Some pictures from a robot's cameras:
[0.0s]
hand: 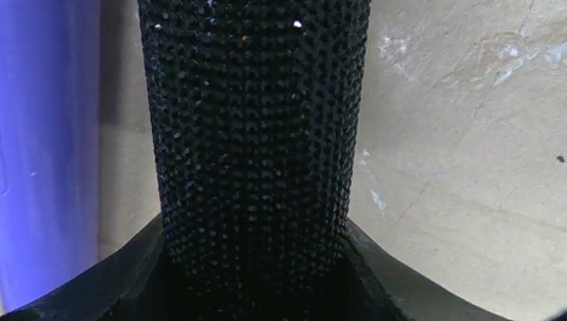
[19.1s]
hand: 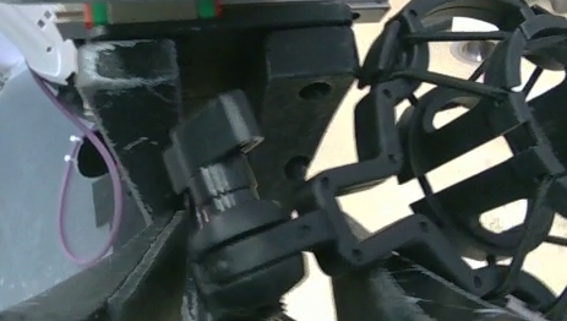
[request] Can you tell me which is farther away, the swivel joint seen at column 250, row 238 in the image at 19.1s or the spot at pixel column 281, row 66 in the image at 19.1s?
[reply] spot at pixel column 281, row 66 in the image at 19.1s
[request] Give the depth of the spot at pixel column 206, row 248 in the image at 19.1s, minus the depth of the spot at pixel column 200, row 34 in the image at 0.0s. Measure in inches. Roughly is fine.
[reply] 1
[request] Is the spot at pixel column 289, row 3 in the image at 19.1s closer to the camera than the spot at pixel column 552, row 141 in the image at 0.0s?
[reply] Yes.
